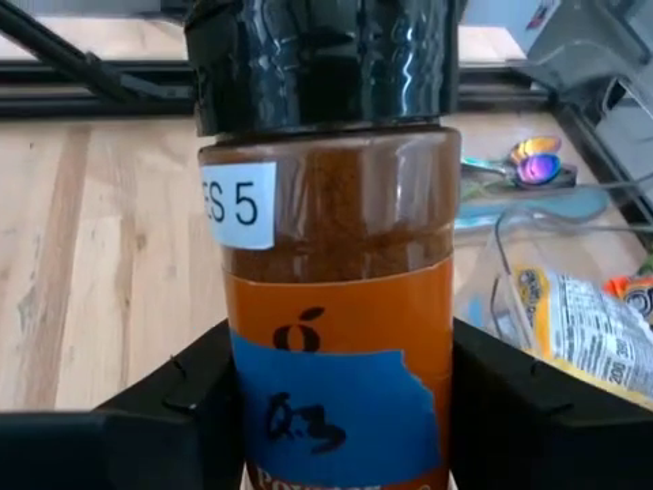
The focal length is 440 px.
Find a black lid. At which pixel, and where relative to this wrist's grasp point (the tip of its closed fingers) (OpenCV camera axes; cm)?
(324, 68), offset (-0.3, -4.3, -4.9)

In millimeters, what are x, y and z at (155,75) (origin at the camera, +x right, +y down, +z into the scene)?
(-178, -176, 442)

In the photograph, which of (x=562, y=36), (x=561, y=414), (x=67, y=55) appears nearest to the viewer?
(x=561, y=414)

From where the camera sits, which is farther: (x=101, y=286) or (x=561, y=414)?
(x=101, y=286)

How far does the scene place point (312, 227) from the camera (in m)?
0.06

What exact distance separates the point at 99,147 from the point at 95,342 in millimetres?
198

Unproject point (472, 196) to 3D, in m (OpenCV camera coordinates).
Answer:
(0.142, -0.047, 0.443)

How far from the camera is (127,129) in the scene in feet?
1.39

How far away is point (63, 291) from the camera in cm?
32.1

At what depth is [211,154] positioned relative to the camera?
69 millimetres

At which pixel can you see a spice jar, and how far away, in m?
(331, 285), 0.065 m

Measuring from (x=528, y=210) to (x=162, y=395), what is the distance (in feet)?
1.48

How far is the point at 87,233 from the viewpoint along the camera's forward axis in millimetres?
353

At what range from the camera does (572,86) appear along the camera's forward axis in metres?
0.53

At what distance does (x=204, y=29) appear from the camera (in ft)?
0.21

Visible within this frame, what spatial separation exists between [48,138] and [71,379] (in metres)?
0.24

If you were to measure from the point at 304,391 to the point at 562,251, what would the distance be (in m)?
0.43

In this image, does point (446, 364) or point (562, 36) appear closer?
point (446, 364)

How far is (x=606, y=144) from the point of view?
50.2cm
